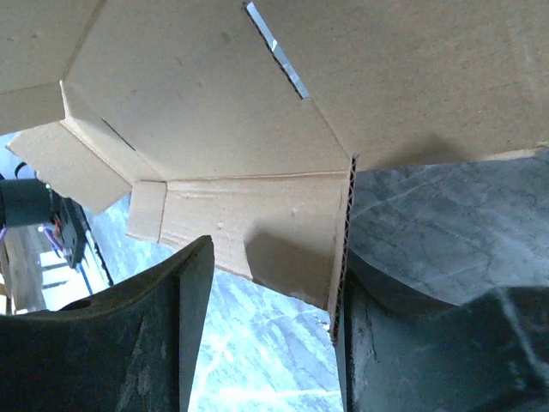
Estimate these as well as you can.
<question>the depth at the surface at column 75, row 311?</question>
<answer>0.073m</answer>
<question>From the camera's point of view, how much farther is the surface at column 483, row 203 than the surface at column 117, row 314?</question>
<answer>0.041m</answer>
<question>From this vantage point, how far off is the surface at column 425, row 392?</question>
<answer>0.056m</answer>
